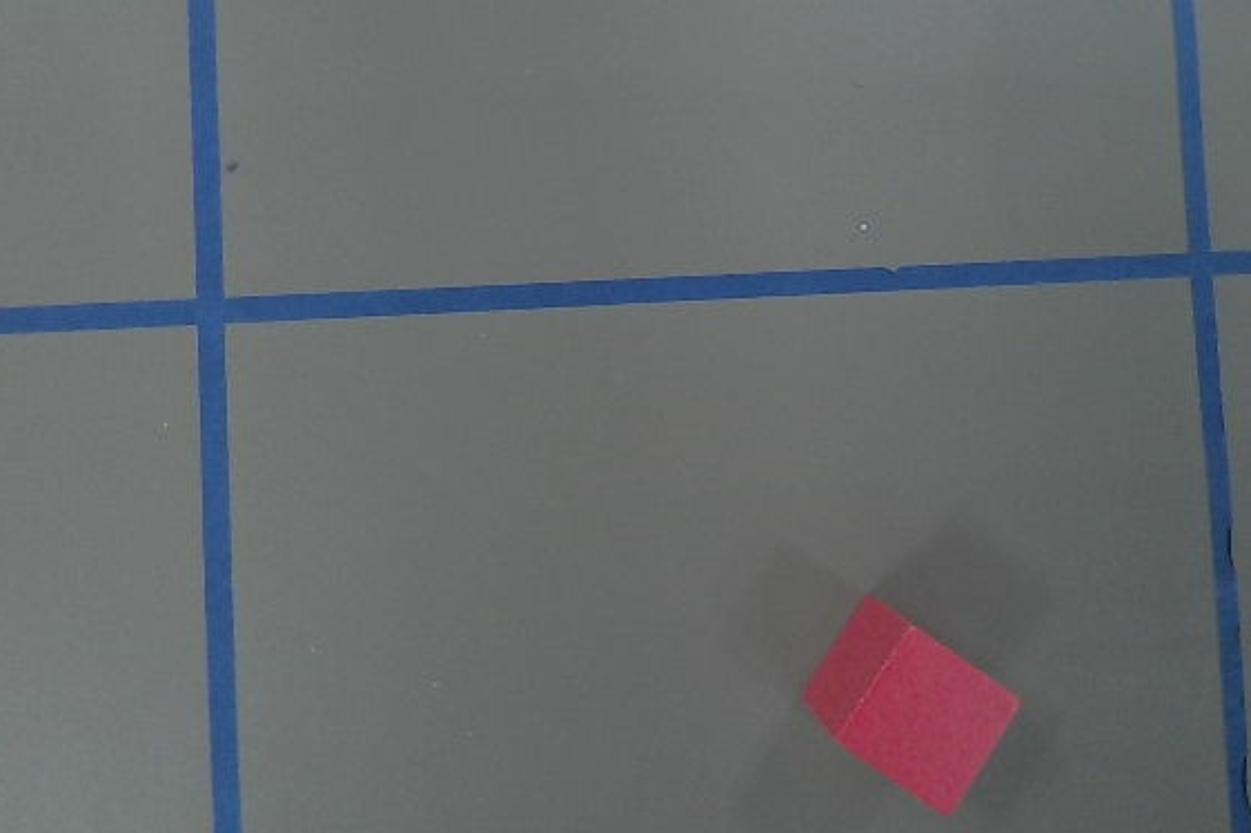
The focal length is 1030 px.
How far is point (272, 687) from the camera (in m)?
0.393
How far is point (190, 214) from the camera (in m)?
0.397
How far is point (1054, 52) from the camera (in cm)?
43.4
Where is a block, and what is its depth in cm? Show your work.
Location: (889, 689)
Opposite edges: (829, 652), (985, 759)
Size in the image = √((985 − 829)² + (759 − 652)²) = 189 px
Physical size ≈ 6.7 cm
Distance from the camera = focal length × physical size ÷ size in the image = 1030 × 6.7 ÷ 189 = 36.5 cm
